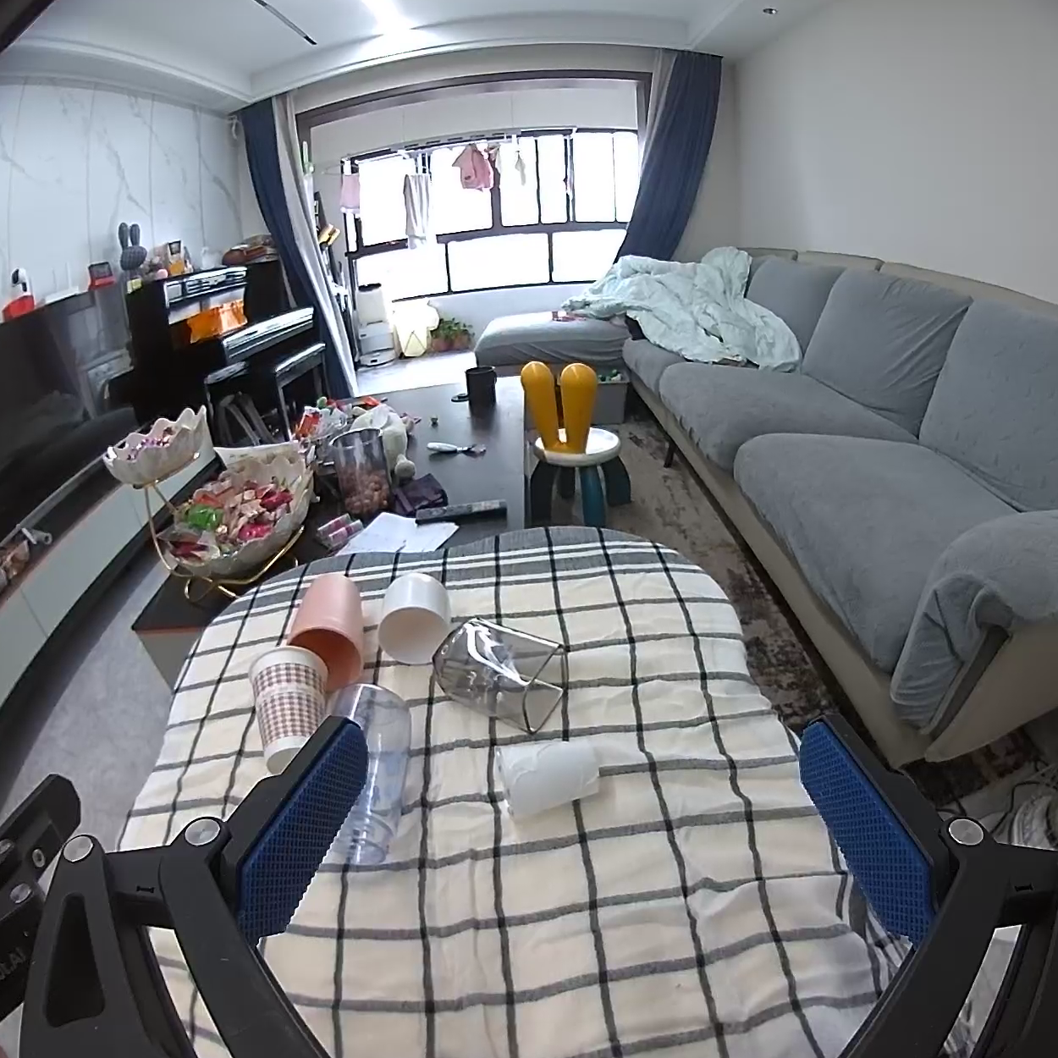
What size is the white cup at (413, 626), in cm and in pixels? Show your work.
Physical size ≈ 8.3 cm
Edges: (408, 664), (422, 574)
Size in pixels = √((422 − 408)² + (664 − 574)²) = 91 px
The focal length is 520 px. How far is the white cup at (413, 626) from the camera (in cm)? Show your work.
Depth = focal length × physical size ÷ size in pixels = 520 × 8.3 ÷ 91 = 47.4 cm
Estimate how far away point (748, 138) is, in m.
2.281
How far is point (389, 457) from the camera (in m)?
1.001
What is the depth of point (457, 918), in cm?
27.0
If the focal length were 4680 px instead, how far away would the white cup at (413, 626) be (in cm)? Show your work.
Depth = focal length × physical size ÷ size in pixels = 4680 × 8.3 ÷ 91 = 426.9 cm
